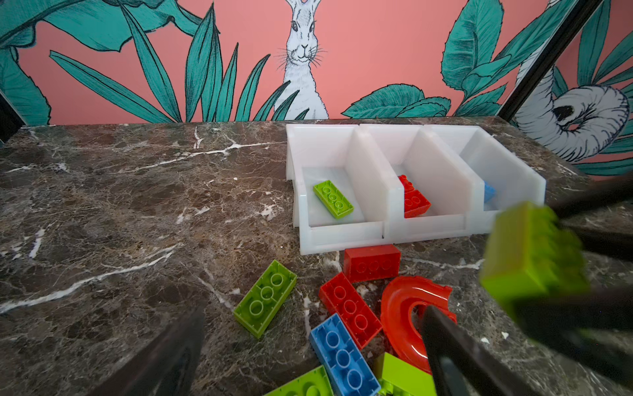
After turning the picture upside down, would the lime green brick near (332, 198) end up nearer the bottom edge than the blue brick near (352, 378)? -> yes
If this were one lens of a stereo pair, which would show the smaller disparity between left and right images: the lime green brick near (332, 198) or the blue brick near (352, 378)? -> the lime green brick
